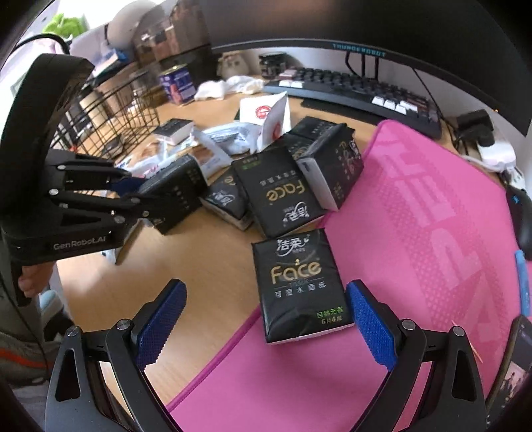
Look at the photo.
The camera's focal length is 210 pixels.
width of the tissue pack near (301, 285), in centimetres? About 4.6 cm
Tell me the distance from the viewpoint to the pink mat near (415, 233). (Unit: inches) About 5.3 in
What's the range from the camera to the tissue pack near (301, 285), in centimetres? About 10.8 cm
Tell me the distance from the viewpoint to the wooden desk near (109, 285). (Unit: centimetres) About 15.2 cm
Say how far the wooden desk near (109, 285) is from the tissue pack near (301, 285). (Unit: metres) About 0.179 m
